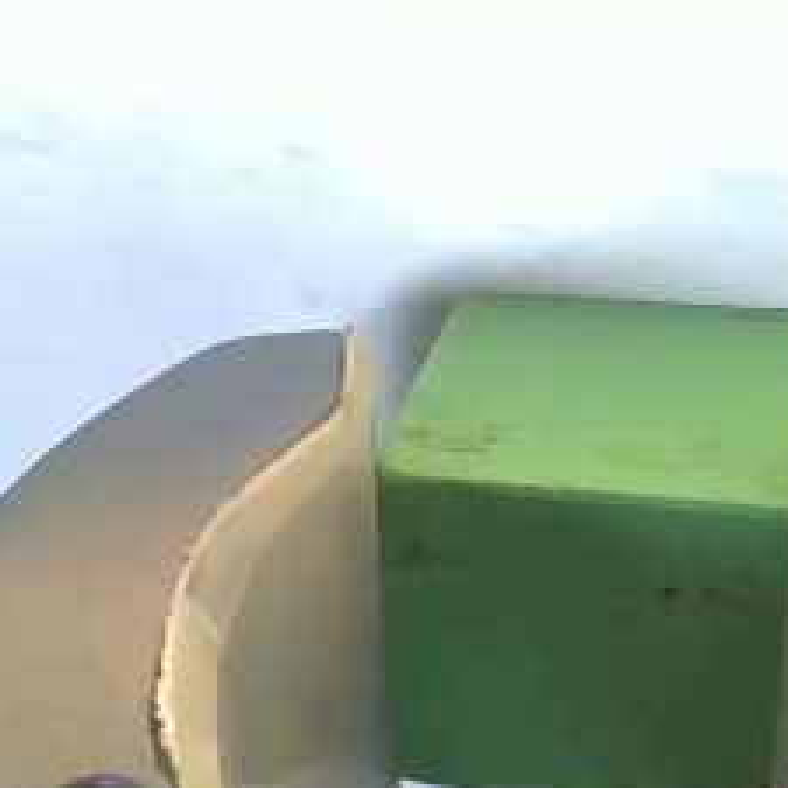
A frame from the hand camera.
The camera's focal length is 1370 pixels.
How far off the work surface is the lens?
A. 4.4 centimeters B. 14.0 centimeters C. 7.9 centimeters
B
